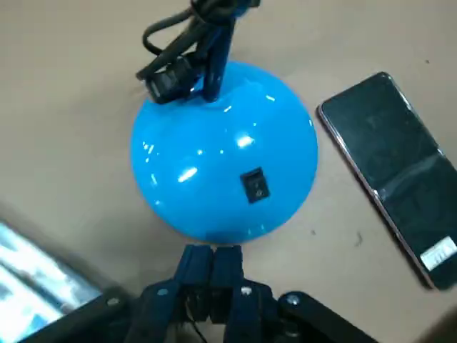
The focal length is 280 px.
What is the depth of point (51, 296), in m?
0.173
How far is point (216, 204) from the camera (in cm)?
19.6
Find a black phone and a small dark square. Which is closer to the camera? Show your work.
Black phone: pixel (393, 153), depth ~ 22.1 cm
Small dark square: pixel (254, 182), depth ~ 17.4 cm
Compare the depths: 17.4 < 22.1
Answer: small dark square
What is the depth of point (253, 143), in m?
0.201
